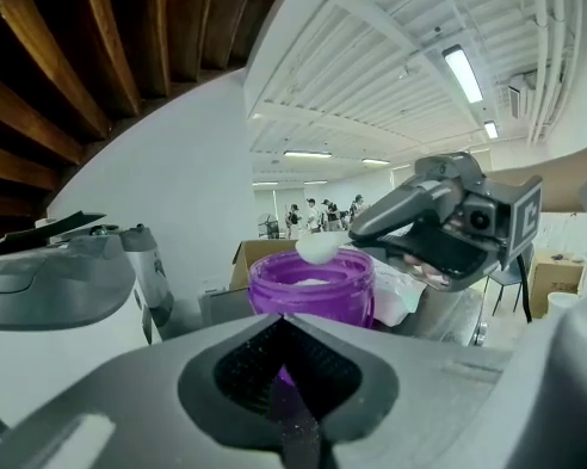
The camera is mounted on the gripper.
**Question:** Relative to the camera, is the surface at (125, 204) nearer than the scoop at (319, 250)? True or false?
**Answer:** False

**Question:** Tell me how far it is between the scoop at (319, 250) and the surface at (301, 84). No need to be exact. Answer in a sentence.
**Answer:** The estimated distance from the surface at (301, 84) to the scoop at (319, 250) is 2337 millimetres.

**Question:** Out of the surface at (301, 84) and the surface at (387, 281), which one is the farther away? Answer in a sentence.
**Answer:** In terms of distance to the camera, between the surface at (301, 84) and the surface at (387, 281) the larger belongs to the surface at (301, 84).

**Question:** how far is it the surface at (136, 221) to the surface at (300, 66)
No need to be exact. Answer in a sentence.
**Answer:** The segment joining the surface at (136, 221) and the surface at (300, 66) has a length of 2048 millimetres.

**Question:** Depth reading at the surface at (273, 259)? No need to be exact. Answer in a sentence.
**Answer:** Seen from the camera, the surface at (273, 259) lies at a depth of 299 millimetres.

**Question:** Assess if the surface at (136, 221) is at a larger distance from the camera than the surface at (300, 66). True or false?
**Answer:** False

